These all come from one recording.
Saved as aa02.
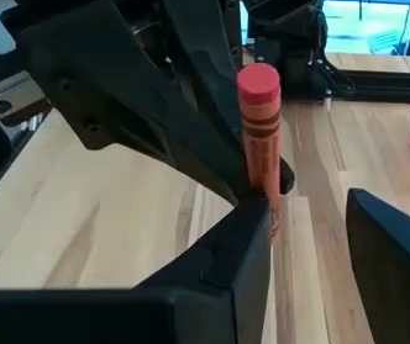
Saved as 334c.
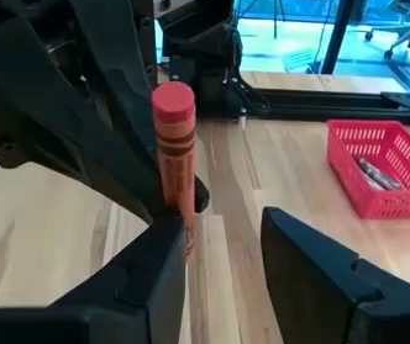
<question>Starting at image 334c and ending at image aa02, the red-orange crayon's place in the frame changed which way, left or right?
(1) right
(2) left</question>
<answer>1</answer>
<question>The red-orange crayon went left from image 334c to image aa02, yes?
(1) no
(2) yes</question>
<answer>1</answer>
